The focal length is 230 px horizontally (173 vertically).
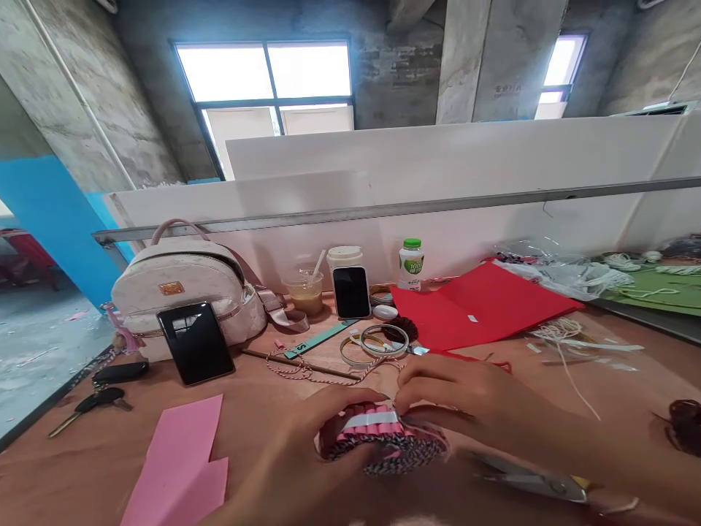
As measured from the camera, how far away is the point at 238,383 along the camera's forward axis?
35.9 cm

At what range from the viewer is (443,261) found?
0.731m

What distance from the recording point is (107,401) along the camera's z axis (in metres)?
0.329

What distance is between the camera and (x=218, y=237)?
56.4cm

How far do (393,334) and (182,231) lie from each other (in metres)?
0.528

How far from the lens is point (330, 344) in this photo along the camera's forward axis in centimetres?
44.3

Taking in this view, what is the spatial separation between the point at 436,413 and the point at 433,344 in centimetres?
24.4

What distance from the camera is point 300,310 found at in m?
0.525

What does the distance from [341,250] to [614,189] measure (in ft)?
2.488

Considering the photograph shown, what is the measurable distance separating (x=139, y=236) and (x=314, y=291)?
423 mm

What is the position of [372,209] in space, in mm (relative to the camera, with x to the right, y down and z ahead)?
(48, -164, 540)

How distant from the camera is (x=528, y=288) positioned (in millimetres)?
554

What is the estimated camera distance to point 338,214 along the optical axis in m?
0.535

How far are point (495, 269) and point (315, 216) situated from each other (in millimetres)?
493

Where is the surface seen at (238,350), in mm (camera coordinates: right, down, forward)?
(-220, 224, 434)

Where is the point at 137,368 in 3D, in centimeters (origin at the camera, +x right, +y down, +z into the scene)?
(-38.9, 25.6, 39.5)

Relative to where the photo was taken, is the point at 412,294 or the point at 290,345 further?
the point at 412,294

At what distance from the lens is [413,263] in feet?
1.899

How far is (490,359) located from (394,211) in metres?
0.417
